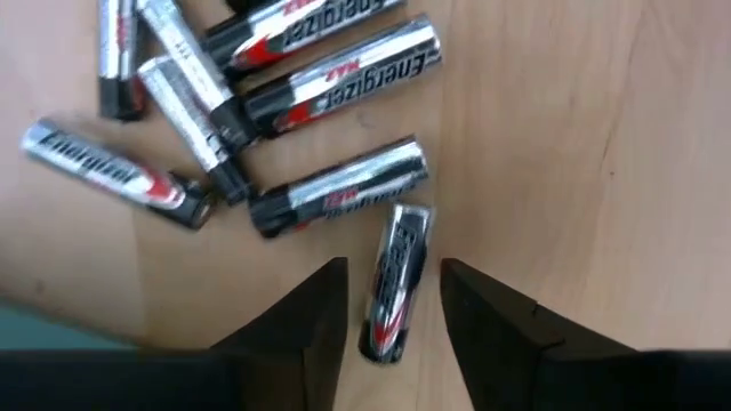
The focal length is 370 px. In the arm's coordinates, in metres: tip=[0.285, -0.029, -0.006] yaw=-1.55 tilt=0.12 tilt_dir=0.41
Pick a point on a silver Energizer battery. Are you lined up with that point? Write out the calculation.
Silver Energizer battery: at (404, 240)
Where the gripper would land: (402, 274)
Gap right in the picture ≈ -0.001 m
Gap up in the picture ≈ 0.012 m
Picture right, in the arm's axes = (cos(yaw), sin(yaw)) = (cos(-1.55), sin(-1.55)) = (0.021, -1.000)
Picture up, in the arm's axes = (-sin(yaw), cos(yaw)) = (1.000, 0.021)
Move = gap right × picture right + gap up × picture up = -0.001 × (0.021, -1.000) + 0.012 × (1.000, 0.021) = (0.012, 0.001) m
New position = tip + move = (0.285, -0.029) + (0.012, 0.001) = (0.297, -0.028) m
Distance to move = √(0.012² + 0.001²) = 0.012 m
Lined up (within 0.02 m)? 0.012 < 0.02, so yes
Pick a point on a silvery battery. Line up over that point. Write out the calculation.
Silvery battery: at (201, 63)
Where the gripper would land: (402, 274)
Gap right in the picture ≈ -0.052 m
Gap up in the picture ≈ 0.058 m
Picture right, in the arm's axes = (cos(yaw), sin(yaw)) = (cos(-1.55), sin(-1.55)) = (0.021, -1.000)
Picture up, in the arm's axes = (-sin(yaw), cos(yaw)) = (1.000, 0.021)
Move = gap right × picture right + gap up × picture up = -0.052 × (0.021, -1.000) + 0.058 × (1.000, 0.021) = (0.057, 0.053) m
New position = tip + move = (0.285, -0.029) + (0.057, 0.053) = (0.342, 0.024) m
Distance to move = √(0.057² + 0.053²) = 0.078 m
Lined up before moving (within 0.02 m)? 0.078 ≥ 0.02, so no
